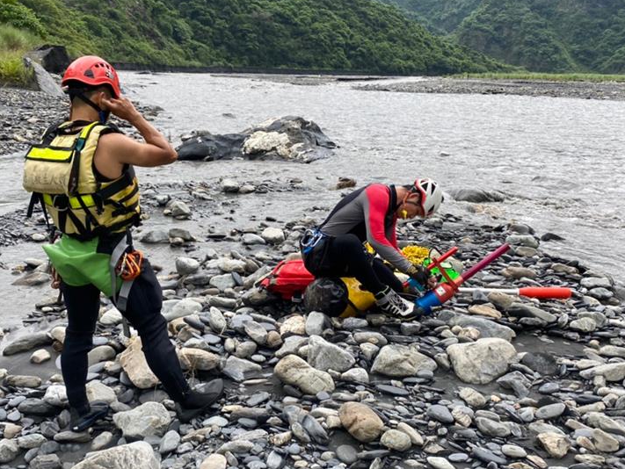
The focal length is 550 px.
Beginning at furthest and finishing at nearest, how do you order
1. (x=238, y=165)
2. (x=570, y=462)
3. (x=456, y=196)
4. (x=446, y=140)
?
1. (x=446, y=140)
2. (x=238, y=165)
3. (x=456, y=196)
4. (x=570, y=462)

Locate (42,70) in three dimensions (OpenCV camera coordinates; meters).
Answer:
(-15.19, -9.23, 30.01)

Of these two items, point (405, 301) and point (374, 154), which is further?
point (374, 154)

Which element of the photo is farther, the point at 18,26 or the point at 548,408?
the point at 18,26

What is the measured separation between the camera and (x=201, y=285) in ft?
24.5

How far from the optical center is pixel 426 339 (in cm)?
605

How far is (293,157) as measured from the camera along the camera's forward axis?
59.2 feet

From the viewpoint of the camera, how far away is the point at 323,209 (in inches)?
482

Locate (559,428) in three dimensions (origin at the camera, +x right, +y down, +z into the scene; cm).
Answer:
(199, 156, 462)

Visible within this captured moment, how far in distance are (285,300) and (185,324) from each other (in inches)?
56.4

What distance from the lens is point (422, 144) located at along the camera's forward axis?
2230 centimetres

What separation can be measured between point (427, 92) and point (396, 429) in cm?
6014

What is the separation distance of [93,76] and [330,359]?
10.6 feet

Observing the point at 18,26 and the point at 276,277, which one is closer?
the point at 276,277

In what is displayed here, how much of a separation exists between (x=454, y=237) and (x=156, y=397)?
6.84 metres

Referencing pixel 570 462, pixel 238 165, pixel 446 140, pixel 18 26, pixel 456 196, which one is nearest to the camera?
pixel 570 462

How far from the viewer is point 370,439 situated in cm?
427

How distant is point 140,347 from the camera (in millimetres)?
5281

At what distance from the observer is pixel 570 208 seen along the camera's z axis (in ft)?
43.0

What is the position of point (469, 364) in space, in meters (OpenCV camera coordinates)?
(1.49, 1.23, 5.37)

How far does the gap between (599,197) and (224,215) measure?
955 centimetres

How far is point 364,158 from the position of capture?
62.2 ft

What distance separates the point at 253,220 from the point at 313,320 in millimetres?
5308
